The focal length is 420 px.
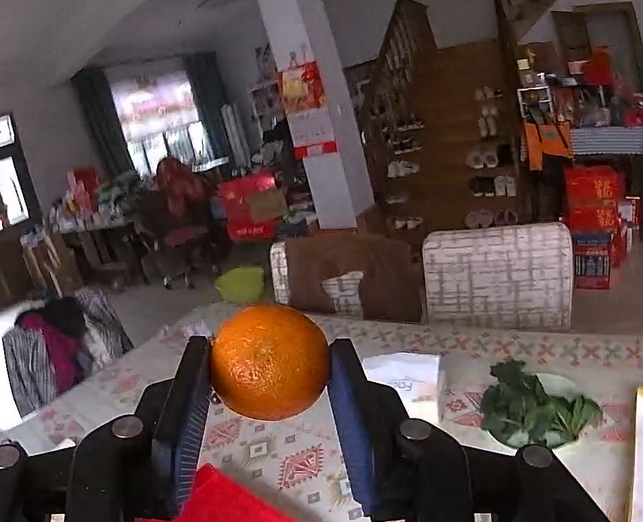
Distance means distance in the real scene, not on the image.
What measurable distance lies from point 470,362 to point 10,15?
4.549 metres

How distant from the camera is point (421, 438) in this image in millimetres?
75

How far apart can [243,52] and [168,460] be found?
274.00 inches

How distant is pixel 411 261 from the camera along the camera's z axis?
1131 mm

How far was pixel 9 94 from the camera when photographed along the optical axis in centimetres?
398.4

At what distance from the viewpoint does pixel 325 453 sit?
2.030 ft

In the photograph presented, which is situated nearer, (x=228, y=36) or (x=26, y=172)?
(x=26, y=172)

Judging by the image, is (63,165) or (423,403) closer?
(423,403)

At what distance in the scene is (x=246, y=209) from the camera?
3.116 metres

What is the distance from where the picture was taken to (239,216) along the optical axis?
3165 millimetres

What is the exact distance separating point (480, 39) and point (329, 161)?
2.810m

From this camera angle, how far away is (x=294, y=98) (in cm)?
276.3

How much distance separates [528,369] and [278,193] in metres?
2.632

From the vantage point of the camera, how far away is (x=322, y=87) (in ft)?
8.698

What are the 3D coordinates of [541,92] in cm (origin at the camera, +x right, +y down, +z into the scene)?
(156.3, -111.8, 241.8)

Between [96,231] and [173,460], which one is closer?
[173,460]

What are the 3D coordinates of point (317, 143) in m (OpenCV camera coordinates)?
(-0.016, -0.822, 2.846)

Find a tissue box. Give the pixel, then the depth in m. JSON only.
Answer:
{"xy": [408, 377], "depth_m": 0.645}
